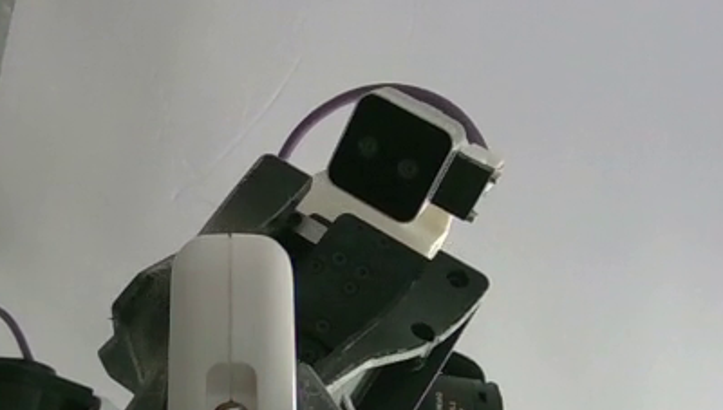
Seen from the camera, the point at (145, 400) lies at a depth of 0.113 metres.
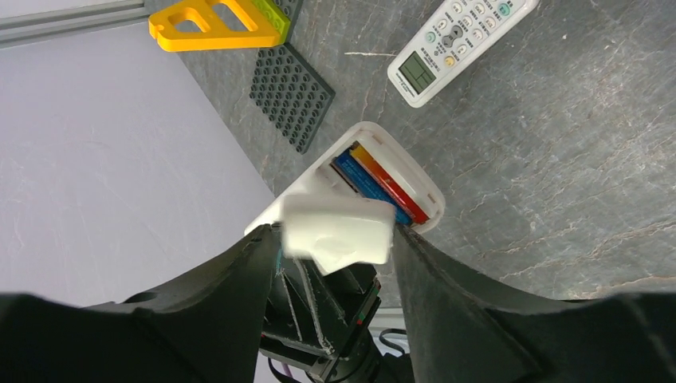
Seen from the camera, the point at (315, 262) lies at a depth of 0.198 metres.
